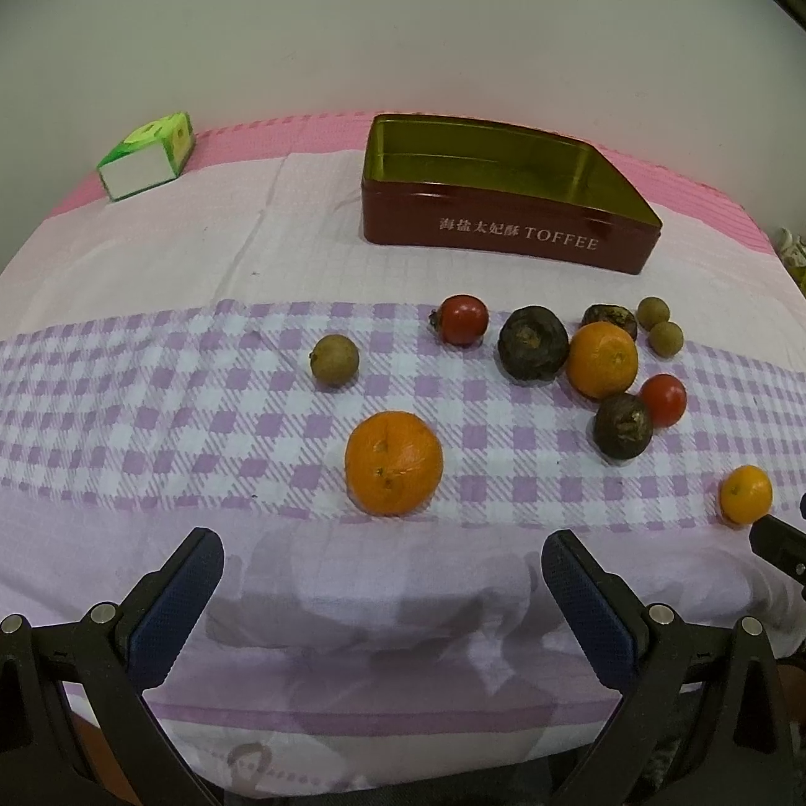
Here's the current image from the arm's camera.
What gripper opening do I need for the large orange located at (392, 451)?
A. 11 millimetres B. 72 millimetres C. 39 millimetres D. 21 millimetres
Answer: C.
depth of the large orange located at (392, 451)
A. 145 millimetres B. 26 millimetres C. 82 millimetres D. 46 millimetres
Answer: A.
